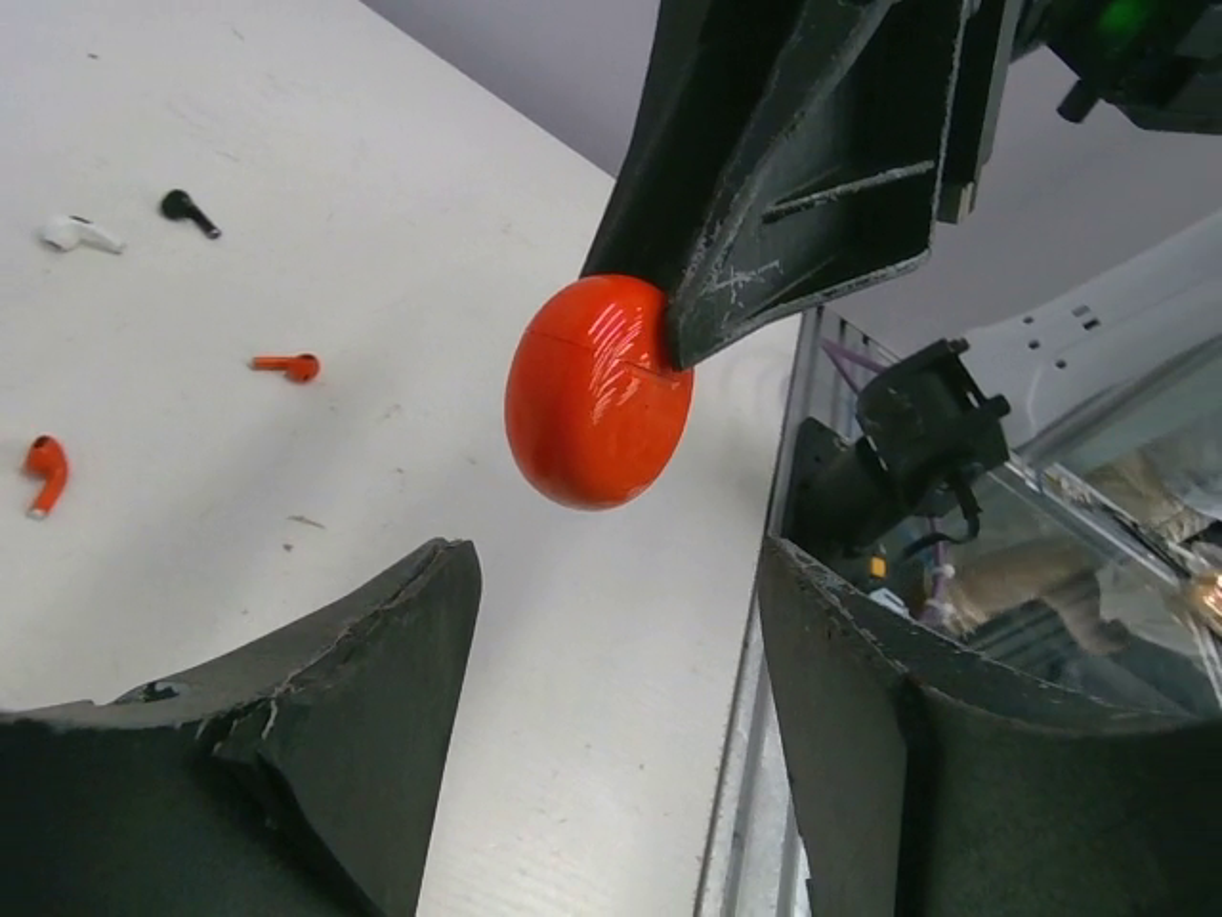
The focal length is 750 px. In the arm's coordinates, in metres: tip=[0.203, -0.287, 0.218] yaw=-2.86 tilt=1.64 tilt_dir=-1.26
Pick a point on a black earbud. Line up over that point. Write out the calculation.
Black earbud: pixel (186, 205)
Where the gripper would land: (364, 843)
Offset right in the image ≈ -0.177 m
Offset up in the image ≈ 0.293 m
Image right, in the arm's axes = (cos(yaw), sin(yaw)) = (cos(-2.86), sin(-2.86)) = (-0.961, -0.278)
Image up, in the arm's axes = (-sin(yaw), cos(yaw)) = (0.278, -0.961)
Move = offset right × image right + offset up × image up = -0.177 × (-0.961, -0.278) + 0.293 × (0.278, -0.961) = (0.252, -0.232) m
New position = tip + move = (0.203, -0.287) + (0.252, -0.232) = (0.455, -0.519) m
Distance to move = √(0.252² + (-0.232)²) = 0.343 m
Lined up to begin with (within 0.02 m)? 0.343 ≥ 0.02, so no
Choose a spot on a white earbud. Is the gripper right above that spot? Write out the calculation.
White earbud: pixel (77, 237)
Where the gripper would land: (364, 843)
Offset right in the image ≈ -0.206 m
Offset up in the image ≈ 0.239 m
Image right, in the arm's axes = (cos(yaw), sin(yaw)) = (cos(-2.86), sin(-2.86)) = (-0.961, -0.278)
Image up, in the arm's axes = (-sin(yaw), cos(yaw)) = (0.278, -0.961)
Move = offset right × image right + offset up × image up = -0.206 × (-0.961, -0.278) + 0.239 × (0.278, -0.961) = (0.264, -0.172) m
New position = tip + move = (0.203, -0.287) + (0.264, -0.172) = (0.467, -0.459) m
Distance to move = √(0.264² + (-0.172)²) = 0.315 m
Lined up (within 0.02 m)? 0.315 ≥ 0.02, so no
